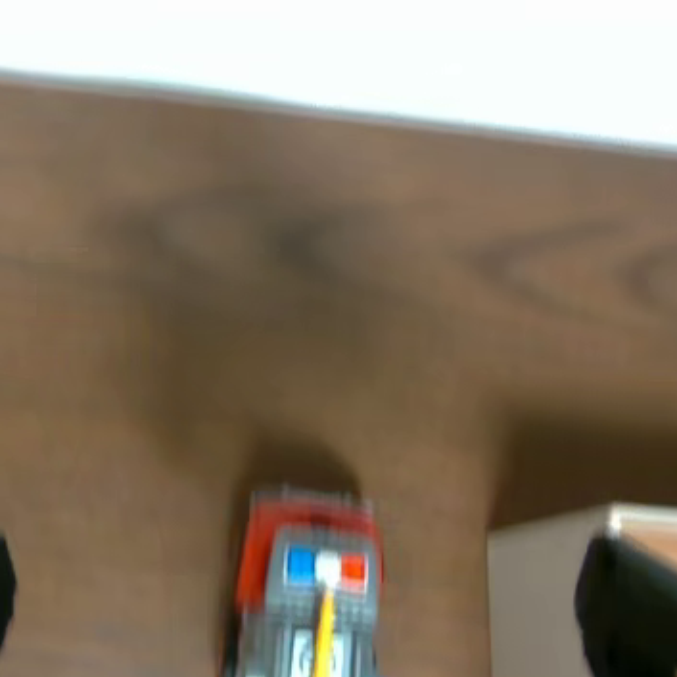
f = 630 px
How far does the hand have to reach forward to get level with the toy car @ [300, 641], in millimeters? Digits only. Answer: 77
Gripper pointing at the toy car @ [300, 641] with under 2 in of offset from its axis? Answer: no
